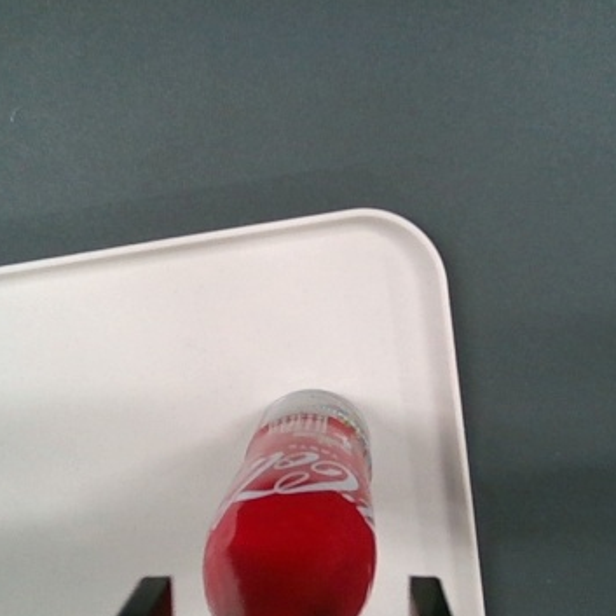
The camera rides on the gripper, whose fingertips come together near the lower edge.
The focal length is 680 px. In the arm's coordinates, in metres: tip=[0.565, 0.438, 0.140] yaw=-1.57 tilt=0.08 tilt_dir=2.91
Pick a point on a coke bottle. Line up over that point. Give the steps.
Coke bottle: pixel (288, 543)
Spot straight below the gripper: (281, 608)
Offset right in the picture ≈ 0.001 m
Offset up in the picture ≈ 0.010 m
Picture right, in the arm's axes = (cos(yaw), sin(yaw)) = (cos(-1.57), sin(-1.57)) = (0.001, -1.000)
Picture up, in the arm's axes = (-sin(yaw), cos(yaw)) = (1.000, 0.001)
Move = offset right × picture right + offset up × picture up = 0.001 × (0.001, -1.000) + 0.010 × (1.000, 0.001) = (0.010, -0.001) m
Goal = tip + move = (0.565, 0.438) + (0.010, -0.001) = (0.575, 0.437) m
Length of the move = √(0.010² + (-0.001)²) = 0.010 m
Lined up before the move (within 0.02 m)? 0.010 < 0.02, so yes
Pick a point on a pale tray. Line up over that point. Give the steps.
Pale tray: pixel (18, 431)
Spot straight below the gripper: (281, 608)
Offset right in the picture ≈ -0.134 m
Offset up in the picture ≈ 0.000 m
Picture right, in the arm's axes = (cos(yaw), sin(yaw)) = (cos(-1.57), sin(-1.57)) = (0.001, -1.000)
Picture up, in the arm's axes = (-sin(yaw), cos(yaw)) = (1.000, 0.001)
Move = offset right × picture right + offset up × picture up = -0.134 × (0.001, -1.000) + 0.000 × (1.000, 0.001) = (0.000, 0.134) m
Goal = tip + move = (0.565, 0.438) + (0.000, 0.134) = (0.565, 0.572) m
Length of the move = √(0.000² + 0.134²) = 0.134 m
Lined up before the move (within 0.02 m)? 0.134 ≥ 0.02, so no
